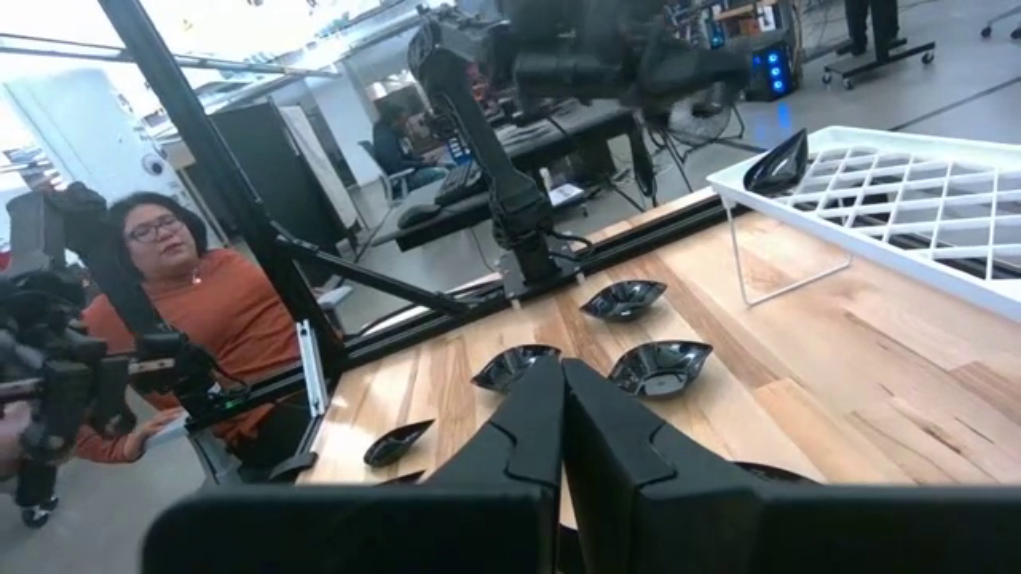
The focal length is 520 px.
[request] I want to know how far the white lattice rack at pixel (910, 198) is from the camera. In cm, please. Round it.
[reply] Approx. 36 cm.
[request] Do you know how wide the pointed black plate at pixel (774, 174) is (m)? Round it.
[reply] Approx. 0.04 m.
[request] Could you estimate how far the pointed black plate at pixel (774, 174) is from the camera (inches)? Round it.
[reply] Approx. 18 in.
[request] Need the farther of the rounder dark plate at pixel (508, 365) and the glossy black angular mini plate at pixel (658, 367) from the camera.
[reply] The rounder dark plate.
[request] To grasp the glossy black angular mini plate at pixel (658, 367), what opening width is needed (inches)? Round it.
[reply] Approx. 3 in.
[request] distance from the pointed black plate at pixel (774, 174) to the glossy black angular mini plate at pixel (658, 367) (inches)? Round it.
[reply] Approx. 8 in.
